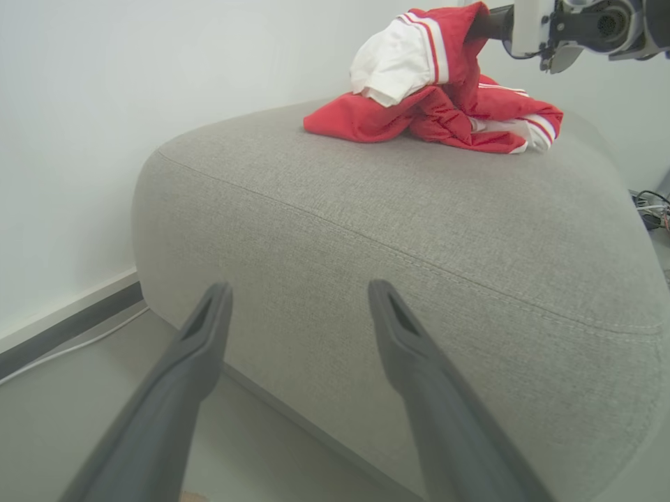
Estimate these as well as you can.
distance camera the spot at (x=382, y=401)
28.9cm
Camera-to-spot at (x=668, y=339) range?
23.6cm
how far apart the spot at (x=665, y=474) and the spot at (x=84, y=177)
95.4cm
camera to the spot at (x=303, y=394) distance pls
33.6cm
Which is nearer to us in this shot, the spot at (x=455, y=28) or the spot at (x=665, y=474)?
the spot at (x=455, y=28)
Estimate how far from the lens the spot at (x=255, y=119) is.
44.7cm
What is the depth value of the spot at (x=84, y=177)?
47.0cm
